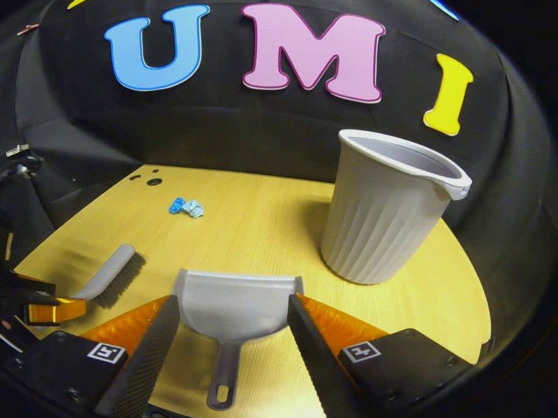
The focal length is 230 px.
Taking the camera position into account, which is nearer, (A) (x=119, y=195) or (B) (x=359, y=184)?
(B) (x=359, y=184)

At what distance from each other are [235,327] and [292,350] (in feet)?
0.285

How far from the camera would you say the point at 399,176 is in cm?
22.7

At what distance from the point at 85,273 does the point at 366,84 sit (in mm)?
796

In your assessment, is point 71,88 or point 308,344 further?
point 71,88

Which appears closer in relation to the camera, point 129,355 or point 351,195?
point 129,355

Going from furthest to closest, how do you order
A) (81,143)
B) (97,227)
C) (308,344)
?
1. (81,143)
2. (97,227)
3. (308,344)

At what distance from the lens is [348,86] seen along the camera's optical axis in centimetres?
47.2

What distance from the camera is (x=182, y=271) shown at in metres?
0.315

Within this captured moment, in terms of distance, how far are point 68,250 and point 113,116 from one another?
0.532 m

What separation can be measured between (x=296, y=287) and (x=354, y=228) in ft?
0.440

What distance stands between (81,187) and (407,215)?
941 mm

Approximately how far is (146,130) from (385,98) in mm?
732

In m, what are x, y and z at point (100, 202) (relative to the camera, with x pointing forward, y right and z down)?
(0.464, -0.489, -0.020)

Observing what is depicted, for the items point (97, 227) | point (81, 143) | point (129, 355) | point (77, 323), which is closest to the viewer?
point (129, 355)

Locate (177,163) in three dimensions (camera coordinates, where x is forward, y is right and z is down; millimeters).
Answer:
(678, -340, -181)

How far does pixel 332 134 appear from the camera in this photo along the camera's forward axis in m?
0.576

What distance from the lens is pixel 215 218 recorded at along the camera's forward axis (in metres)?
0.463

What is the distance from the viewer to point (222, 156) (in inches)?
25.71

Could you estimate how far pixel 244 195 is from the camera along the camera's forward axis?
1.857 feet

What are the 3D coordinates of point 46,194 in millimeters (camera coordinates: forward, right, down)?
(460, -833, -56)

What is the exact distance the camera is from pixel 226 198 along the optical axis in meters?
0.542

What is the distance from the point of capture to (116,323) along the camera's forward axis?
0.081 metres
